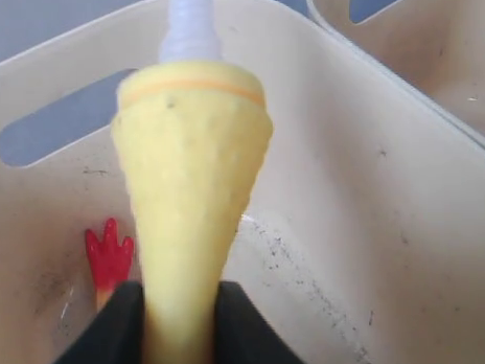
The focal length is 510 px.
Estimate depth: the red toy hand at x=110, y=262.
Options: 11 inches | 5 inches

11 inches

